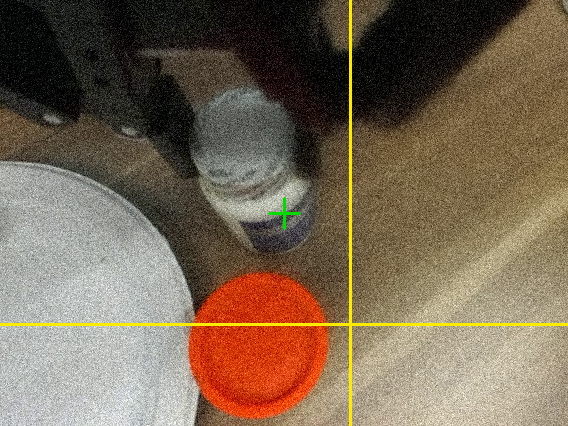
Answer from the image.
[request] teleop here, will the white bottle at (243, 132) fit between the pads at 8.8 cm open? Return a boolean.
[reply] true
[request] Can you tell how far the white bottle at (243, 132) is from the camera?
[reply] 15 cm
